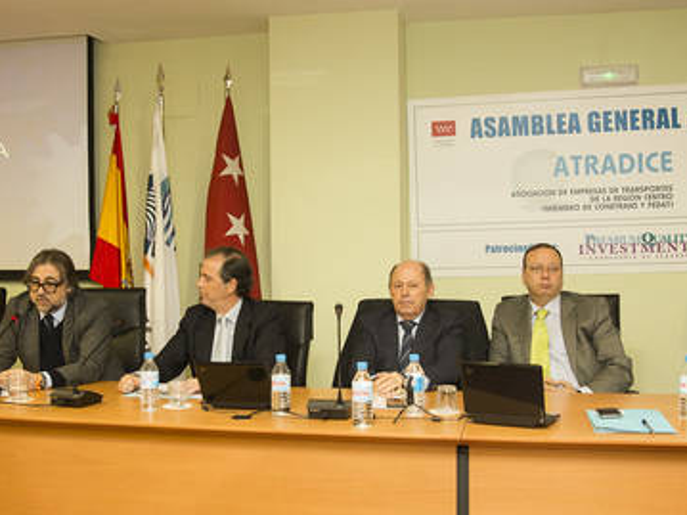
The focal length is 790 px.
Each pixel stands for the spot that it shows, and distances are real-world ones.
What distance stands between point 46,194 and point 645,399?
401 centimetres

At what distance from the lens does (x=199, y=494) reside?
2.47m

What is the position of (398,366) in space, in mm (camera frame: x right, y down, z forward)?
(247, 486, 3544)

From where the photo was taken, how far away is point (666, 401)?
2806 mm

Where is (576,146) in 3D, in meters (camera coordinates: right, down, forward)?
(1.40, -0.67, 4.77)

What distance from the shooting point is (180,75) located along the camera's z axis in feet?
17.3

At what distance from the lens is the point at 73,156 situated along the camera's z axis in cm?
524

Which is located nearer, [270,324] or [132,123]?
[270,324]

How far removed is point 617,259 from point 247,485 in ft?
10.1

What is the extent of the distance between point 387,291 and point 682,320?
1.76 m

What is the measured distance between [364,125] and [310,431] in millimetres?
2641

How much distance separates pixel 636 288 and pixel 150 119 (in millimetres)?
3294

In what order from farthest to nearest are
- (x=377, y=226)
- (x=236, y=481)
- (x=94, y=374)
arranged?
(x=377, y=226) → (x=94, y=374) → (x=236, y=481)

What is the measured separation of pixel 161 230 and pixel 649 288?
9.91 ft

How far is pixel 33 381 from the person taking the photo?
3061 millimetres

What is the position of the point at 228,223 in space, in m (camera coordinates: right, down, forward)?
(-0.72, -0.22, 4.99)

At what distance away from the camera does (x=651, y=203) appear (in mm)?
4703

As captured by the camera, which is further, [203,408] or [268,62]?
[268,62]

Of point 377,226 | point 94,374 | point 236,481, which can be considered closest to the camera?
point 236,481

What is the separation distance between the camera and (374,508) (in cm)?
236

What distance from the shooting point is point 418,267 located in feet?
11.5

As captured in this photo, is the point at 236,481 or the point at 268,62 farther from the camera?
the point at 268,62

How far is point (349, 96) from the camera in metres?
4.69
